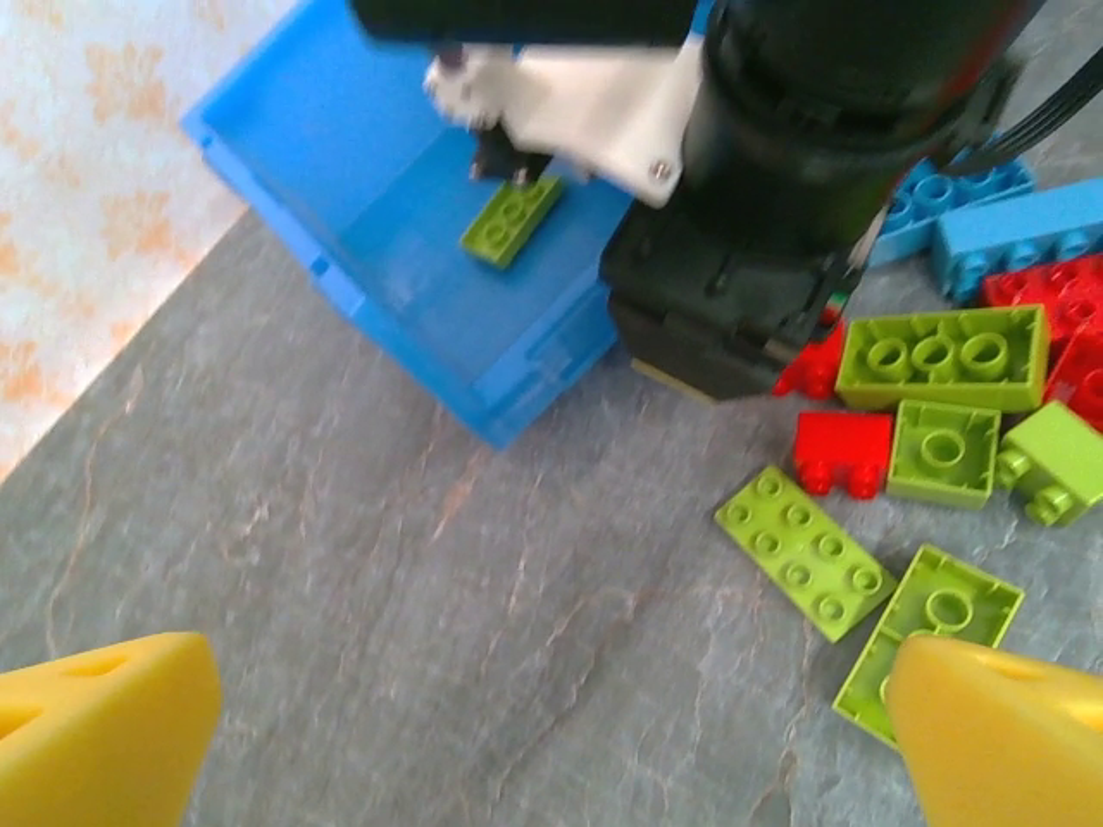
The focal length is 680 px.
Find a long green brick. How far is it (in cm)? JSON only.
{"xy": [507, 223], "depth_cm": 37.1}
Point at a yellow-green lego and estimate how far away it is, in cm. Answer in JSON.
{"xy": [1052, 455], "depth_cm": 21.7}
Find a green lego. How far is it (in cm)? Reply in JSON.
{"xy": [829, 576], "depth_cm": 24.9}
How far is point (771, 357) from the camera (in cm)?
19.3
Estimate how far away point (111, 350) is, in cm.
50.5
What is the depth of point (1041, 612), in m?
0.23
